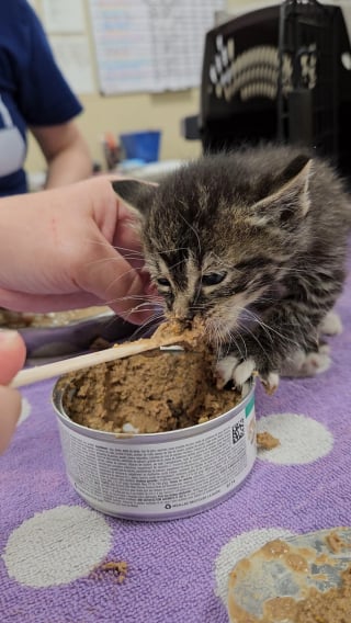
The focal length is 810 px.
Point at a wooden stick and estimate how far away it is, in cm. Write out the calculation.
Position in the image: (89, 360)
Edge pixels: (10, 384), (179, 336)
Size in the image = sqrt((179 - 10)^2 + (384 - 336)^2) = 176 px
Physical size ≈ 7.5 cm
Depth = focal length * physical size / size in the image = 810 * 7.5 / 176 = 34.5 cm
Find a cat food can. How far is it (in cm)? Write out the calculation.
Position in the image: (160, 464)
Edge pixels: (66, 468), (255, 457)
Size in the image = sqrt((255 - 66)^2 + (468 - 457)^2) = 189 px
Physical size ≈ 8.2 cm
Depth = focal length * physical size / size in the image = 810 * 8.2 / 189 = 35.1 cm
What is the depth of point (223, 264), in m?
0.401
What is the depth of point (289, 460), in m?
0.389
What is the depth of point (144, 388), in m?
0.397
